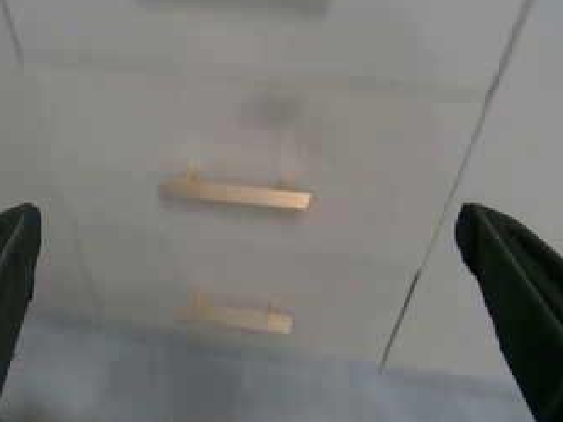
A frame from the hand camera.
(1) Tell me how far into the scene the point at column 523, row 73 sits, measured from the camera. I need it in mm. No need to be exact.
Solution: approx. 470 millimetres
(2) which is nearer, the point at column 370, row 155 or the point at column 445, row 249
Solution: the point at column 370, row 155
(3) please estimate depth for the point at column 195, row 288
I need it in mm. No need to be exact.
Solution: approx. 714 millimetres
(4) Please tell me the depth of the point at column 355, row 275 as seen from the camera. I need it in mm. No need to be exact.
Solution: approx. 663 millimetres
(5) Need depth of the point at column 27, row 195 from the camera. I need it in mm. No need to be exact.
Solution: approx. 621 millimetres
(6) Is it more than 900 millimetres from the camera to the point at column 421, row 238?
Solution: no
